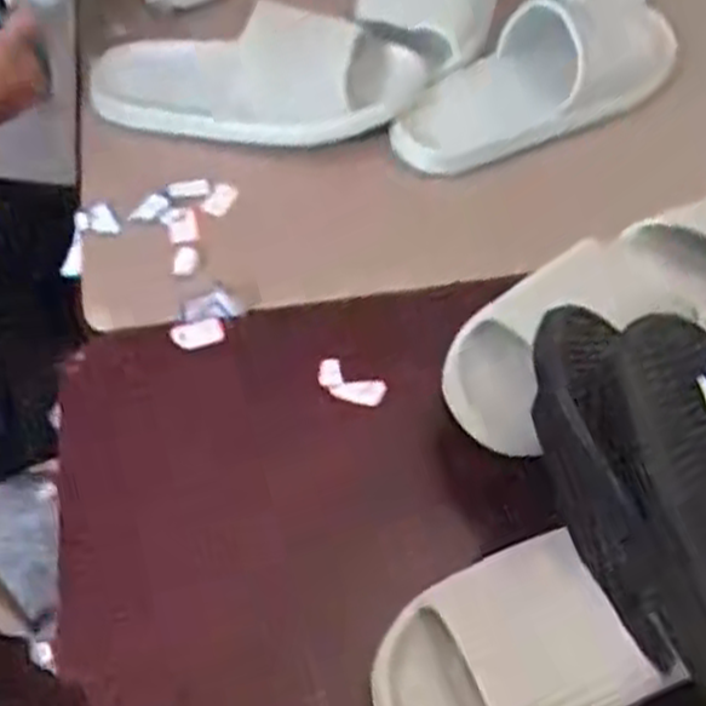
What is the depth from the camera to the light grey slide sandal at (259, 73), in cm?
80.4
